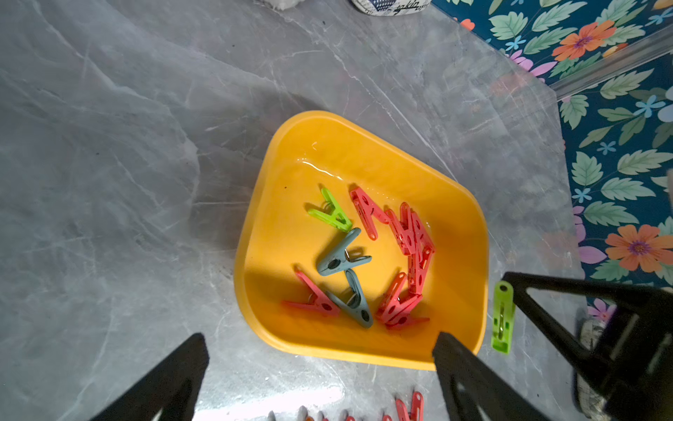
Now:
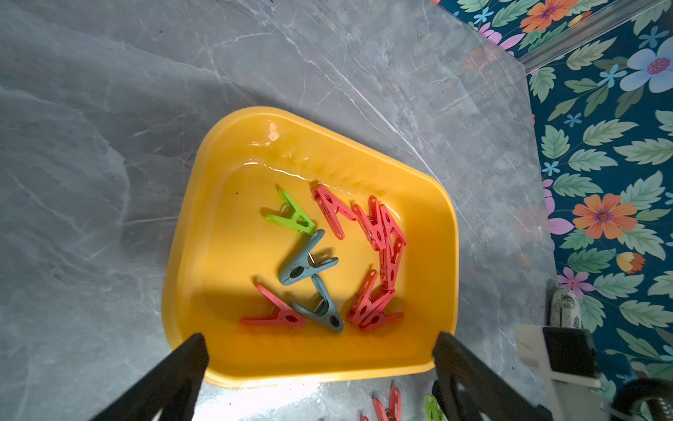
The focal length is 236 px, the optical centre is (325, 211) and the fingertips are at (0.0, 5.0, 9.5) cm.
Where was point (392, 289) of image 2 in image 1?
[420, 293]
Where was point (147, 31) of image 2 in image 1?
[223, 44]
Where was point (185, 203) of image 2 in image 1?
[255, 191]
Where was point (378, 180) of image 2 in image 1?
[412, 187]
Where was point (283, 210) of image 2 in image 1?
[324, 207]
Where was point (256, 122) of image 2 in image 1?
[315, 124]
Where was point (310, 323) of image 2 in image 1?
[343, 315]
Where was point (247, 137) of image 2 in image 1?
[303, 137]
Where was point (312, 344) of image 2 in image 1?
[344, 332]
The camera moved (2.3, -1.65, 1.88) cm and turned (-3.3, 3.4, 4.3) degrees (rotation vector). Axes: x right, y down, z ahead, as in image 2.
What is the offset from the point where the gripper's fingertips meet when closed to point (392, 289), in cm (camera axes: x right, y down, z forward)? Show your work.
Same point in image 1: (420, 293)
Lens distortion: small
Without the rotation = (420, 293) rotated by (3.3, -3.4, -4.3) degrees = (408, 270)
Shift in y = 270 − 289 = -19 px
Pixels from centre = 270 − 211 = 59 px
Depth = (focal length × move down − pixels from centre × move ahead) / shift = (236 × (-1.65) − 59 × 1.88) / (-19) = (-389.4 − 110.92) / (-19) = -500.32 / (-19) = 26.3 cm
Right of the camera ≈ 7.5 cm
Down from the camera ≈ 8.1 cm
Offset = (right, down, depth) − fingertips = (7.5, 8.1, 26.3) − (0.0, 5.0, 9.5) = (7.5, 3.1, 16.8) cm
Between the fingers? no
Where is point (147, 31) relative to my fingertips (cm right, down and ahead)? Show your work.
Same point in image 1: (223, 44)
Lens distortion: small
Without the rotation = (223, 44) rotated by (3.3, -3.4, -4.3) degrees = (187, 27)
Shift in x = 187 − 147 = 40 px
Pixels from centre = 187 − 325 = -138 px
Depth = (focal length × move right − pixels from centre × move ahead) / shift = (236 × 2.3 − (-138) × 1.88) / 40 = (542.8 − (-259.44)) / 40 = 802.24 / 40 = 20.1 cm
Right of the camera ≈ -15.2 cm
Down from the camera ≈ -14.5 cm
Offset = (right, down, depth) − fingertips = (-15.2, -14.5, 20.1) − (0.0, 5.0, 9.5) = (-15.2, -19.5, 10.6) cm
Between the fingers? no
